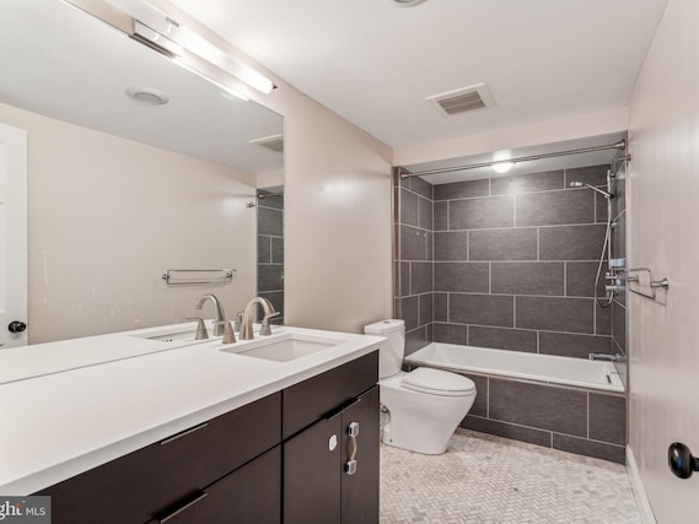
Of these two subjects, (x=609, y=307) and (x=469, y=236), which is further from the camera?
(x=469, y=236)

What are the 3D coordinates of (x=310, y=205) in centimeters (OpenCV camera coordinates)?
(-22, -33, 216)

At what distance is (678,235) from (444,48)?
123 centimetres

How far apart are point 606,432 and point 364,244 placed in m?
1.95

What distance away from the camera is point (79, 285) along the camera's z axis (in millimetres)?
1216

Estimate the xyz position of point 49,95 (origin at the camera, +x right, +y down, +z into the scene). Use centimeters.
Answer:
(-90, -51, 115)

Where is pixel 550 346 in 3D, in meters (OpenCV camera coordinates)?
(1.79, 0.75, 3.26)

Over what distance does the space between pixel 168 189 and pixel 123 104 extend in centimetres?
32

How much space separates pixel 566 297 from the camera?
10.5ft

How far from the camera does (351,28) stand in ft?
5.20

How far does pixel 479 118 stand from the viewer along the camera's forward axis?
97.9 inches

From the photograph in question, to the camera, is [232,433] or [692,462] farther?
[232,433]

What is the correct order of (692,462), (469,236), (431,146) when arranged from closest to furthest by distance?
(692,462), (431,146), (469,236)

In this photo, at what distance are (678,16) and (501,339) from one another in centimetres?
275

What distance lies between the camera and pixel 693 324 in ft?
3.47

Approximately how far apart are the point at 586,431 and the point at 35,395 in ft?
9.19

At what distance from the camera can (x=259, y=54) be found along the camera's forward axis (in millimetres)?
1787

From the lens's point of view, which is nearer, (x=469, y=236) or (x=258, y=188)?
(x=258, y=188)

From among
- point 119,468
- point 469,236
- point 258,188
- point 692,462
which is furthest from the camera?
point 469,236

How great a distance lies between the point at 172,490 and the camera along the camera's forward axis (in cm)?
81

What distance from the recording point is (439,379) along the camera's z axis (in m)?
2.48

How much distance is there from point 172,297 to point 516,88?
207 cm

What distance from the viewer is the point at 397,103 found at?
89.7 inches
